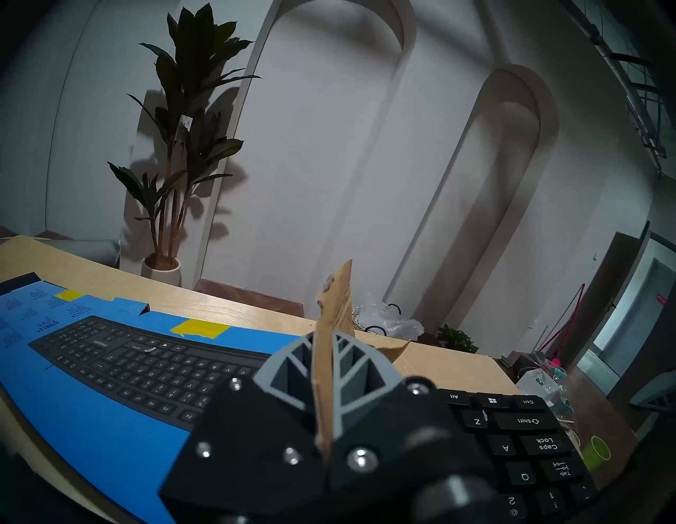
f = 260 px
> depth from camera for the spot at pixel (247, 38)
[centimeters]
I'd say 114.1 centimeters.
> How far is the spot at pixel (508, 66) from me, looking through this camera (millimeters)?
It's roughly 1396 millimeters from the lens.
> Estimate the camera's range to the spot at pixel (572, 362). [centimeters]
The spot at pixel (572, 362) sits about 277.0 centimeters away.
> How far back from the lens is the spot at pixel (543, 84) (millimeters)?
The camera is 1432 millimeters from the spot at pixel (543, 84).
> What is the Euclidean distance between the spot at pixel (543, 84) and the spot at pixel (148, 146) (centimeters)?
Estimated: 258.0 centimeters.
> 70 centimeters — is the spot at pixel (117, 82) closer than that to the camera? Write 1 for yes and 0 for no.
0
